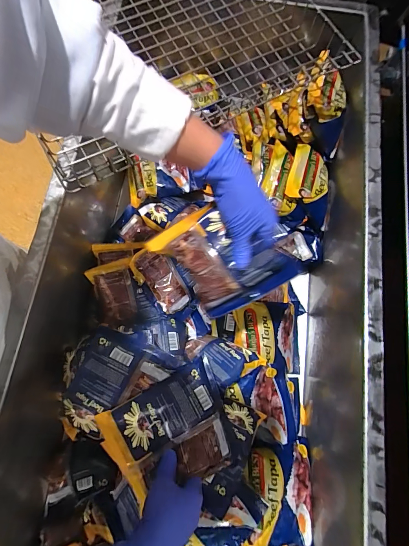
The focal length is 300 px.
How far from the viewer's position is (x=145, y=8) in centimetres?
55.3

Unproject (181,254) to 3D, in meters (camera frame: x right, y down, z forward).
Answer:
(-0.029, -0.023, 0.378)

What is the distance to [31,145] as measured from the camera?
48.77 inches

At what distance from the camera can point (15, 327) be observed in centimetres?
38.9

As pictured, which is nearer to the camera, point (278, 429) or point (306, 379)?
point (278, 429)

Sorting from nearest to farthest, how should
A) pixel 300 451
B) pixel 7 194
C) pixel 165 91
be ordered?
pixel 165 91
pixel 300 451
pixel 7 194

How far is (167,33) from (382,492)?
30.17 inches

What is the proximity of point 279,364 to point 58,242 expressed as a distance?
0.49 m

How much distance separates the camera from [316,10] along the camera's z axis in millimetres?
576

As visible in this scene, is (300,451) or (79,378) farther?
(300,451)

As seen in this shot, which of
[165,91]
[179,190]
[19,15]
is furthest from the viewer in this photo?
[179,190]

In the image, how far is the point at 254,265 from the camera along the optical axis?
1.227ft

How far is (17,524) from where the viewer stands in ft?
1.67

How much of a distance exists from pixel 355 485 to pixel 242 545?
19.6 cm

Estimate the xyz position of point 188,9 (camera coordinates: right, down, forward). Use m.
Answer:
(-0.030, -0.490, 0.550)

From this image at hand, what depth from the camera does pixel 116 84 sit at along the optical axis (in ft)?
0.82

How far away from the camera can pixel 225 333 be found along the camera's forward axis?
1.853 ft

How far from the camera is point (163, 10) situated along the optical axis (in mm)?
545

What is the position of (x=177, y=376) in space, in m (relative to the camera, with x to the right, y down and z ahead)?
(-0.040, 0.150, 0.431)

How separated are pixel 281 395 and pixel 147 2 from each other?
767mm

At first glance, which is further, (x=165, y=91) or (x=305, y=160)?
(x=305, y=160)

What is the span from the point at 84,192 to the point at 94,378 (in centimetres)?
45.9

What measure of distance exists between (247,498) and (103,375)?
283 millimetres
